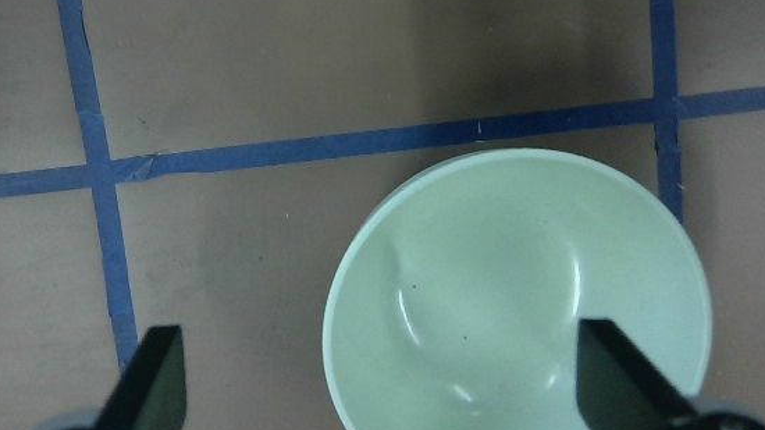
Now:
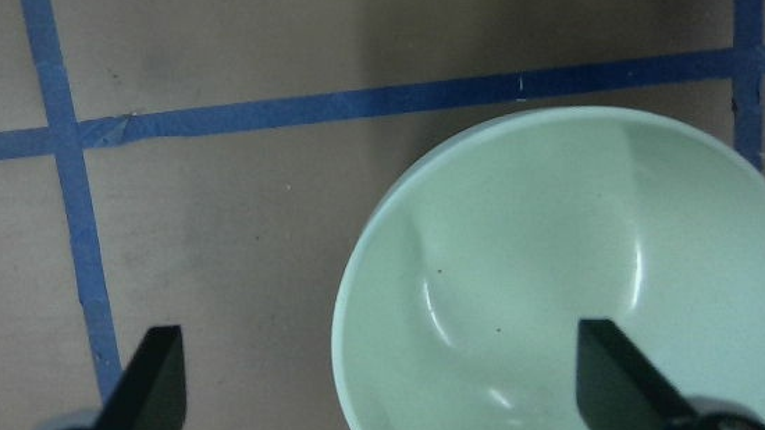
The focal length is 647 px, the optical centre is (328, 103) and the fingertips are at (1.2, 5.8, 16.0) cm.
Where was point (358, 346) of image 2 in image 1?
[345, 349]
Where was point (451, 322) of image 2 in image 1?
[423, 330]
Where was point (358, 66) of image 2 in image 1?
[344, 113]
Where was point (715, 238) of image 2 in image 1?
[635, 257]
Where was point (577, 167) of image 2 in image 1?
[526, 198]
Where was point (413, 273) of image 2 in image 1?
[391, 287]
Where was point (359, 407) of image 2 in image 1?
[346, 401]
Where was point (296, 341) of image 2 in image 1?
[293, 348]
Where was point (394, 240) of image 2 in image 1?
[375, 258]
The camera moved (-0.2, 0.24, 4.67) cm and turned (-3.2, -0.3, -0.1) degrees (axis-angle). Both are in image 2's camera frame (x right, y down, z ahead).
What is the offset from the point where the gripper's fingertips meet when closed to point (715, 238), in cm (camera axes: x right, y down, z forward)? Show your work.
Match in image 1: (635, 257)
Lens distortion: small
Without the rotation = (635, 257) rotated by (3.2, 0.3, 0.1) degrees = (635, 220)
Parallax in x = 635 - 715 = -80 px
Pixels from centre = 635 - 328 = 307 px
Depth = (focal length * move right - pixels from centre * move ahead) / parallax = (647 * (-0.2) - 307 * 4.67) / (-80) = (-129.4 - 1433.69) / (-80) = -1563.09 / (-80) = 19.5 cm
Right of the camera = (x - centre x) * depth / focal length = (715 - 328) * 19.5 / 647 = 11.7 cm
Down from the camera = (y - centre y) * depth / focal length = (238 - 103) * 19.5 / 647 = 4.1 cm
From the fingertips = (right, down, depth) - fingertips = (11.7, 4.1, 19.5) - (1.2, 5.8, 16.0) = (10.5, -1.7, 3.5) cm
Between the fingers? no
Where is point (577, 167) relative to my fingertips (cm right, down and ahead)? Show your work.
Match in image 1: (526, 198)
Lens distortion: small
Without the rotation = (526, 198) rotated by (3.2, 0.3, 0.1) degrees = (528, 162)
Parallax in x = 528 - 577 = -49 px
Pixels from centre = 528 - 328 = 200 px
Depth = (focal length * move right - pixels from centre * move ahead) / parallax = (647 * (-0.2) - 200 * 4.67) / (-49) = (-129.4 - 934) / (-49) = -1063.4 / (-49) = 21.7 cm
Right of the camera = (x - centre x) * depth / focal length = (577 - 328) * 21.7 / 647 = 8.4 cm
Down from the camera = (y - centre y) * depth / focal length = (167 - 103) * 21.7 / 647 = 2.1 cm
From the fingertips = (right, down, depth) - fingertips = (8.4, 2.1, 21.7) - (1.2, 5.8, 16.0) = (7.2, -3.7, 5.7) cm
Between the fingers? no
